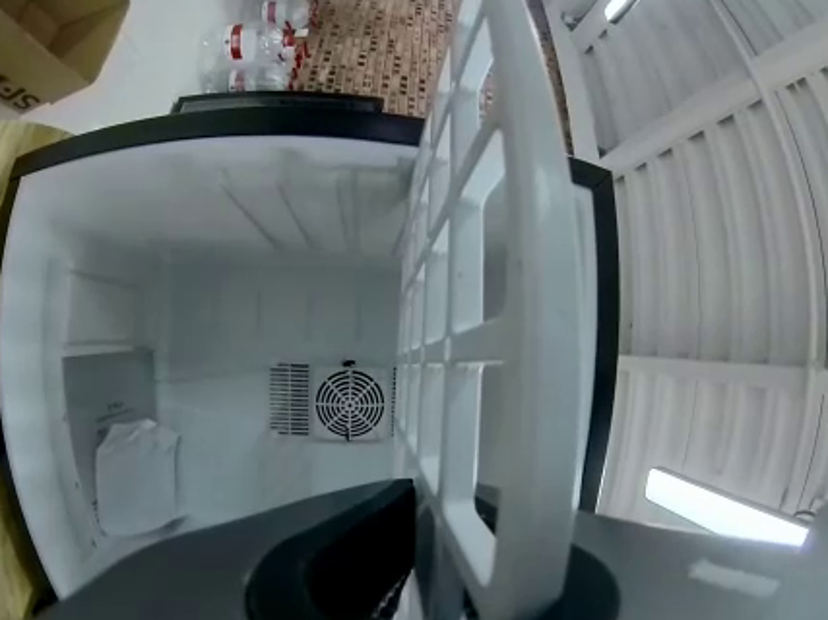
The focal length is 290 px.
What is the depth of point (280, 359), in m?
0.308
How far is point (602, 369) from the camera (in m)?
0.204
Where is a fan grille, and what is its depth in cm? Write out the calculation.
Location: (350, 402)
Edges: (325, 379), (373, 427)
Apparent size = sqrt((373 - 325)^2 + (427 - 379)^2) = 68 px
Real size ≈ 7.8 cm
Depth = focal length * real size / apparent size = 290 * 7.8 / 68 = 33.3 cm
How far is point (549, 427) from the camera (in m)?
0.040
